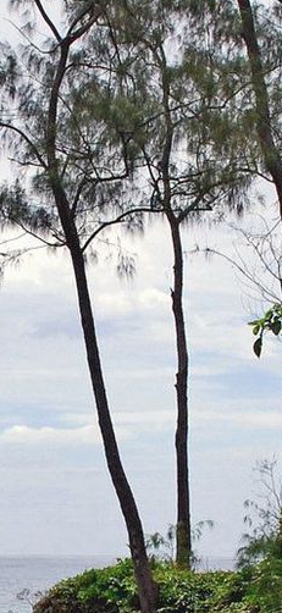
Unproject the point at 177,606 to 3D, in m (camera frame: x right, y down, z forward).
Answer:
(0.64, 5.13, 20.41)

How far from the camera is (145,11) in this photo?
71.5 feet

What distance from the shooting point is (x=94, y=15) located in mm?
21331

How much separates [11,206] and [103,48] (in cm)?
323

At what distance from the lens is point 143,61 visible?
21633 mm

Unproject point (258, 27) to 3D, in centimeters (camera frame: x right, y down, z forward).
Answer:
(215, -512, 2308)

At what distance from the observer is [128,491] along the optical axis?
2087 centimetres

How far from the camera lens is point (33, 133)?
21.0 meters

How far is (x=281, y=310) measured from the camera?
7725 mm

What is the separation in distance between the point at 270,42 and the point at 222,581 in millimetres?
9758

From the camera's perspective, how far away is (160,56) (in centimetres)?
2214

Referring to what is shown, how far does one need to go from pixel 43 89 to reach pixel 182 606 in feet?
30.2

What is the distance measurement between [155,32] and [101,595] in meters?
10.2

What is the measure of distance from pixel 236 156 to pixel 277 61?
1946mm

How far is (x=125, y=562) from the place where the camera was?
2346cm

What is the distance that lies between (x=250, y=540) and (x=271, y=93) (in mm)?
7700

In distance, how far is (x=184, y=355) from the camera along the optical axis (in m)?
24.7

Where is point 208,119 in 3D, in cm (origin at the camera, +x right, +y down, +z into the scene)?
(114, -320, 2131)
